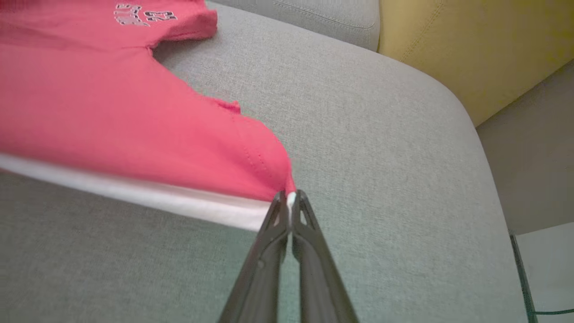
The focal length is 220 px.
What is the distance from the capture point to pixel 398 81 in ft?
1.063

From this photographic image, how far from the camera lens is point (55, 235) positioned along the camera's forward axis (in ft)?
0.470

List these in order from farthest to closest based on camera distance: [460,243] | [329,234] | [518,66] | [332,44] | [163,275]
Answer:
[518,66]
[332,44]
[460,243]
[329,234]
[163,275]

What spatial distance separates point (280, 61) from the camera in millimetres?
266

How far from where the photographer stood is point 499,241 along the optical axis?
0.239 m

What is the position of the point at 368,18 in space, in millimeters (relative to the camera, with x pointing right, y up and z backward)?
(173, 345, -464)

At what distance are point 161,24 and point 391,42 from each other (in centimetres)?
45.1

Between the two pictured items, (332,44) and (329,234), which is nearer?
(329,234)

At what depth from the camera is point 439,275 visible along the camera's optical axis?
198 mm

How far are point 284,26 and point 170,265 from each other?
340mm

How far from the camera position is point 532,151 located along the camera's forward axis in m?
0.441

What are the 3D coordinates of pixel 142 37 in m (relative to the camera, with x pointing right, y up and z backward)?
(-0.143, 0.140, -0.212)

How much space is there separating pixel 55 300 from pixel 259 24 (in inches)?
13.93

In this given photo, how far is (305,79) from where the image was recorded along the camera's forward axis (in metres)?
0.260

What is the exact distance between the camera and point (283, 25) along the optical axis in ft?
1.053

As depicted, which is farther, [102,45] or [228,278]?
[102,45]

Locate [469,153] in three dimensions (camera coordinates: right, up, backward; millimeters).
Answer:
(249, 36, -296)

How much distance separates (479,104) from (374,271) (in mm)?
533

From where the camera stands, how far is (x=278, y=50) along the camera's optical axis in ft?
0.907

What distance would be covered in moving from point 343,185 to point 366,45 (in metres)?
0.420

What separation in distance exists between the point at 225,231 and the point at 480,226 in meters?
0.272

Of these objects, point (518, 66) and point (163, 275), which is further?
point (518, 66)

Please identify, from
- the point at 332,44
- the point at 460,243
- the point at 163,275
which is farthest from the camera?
the point at 332,44
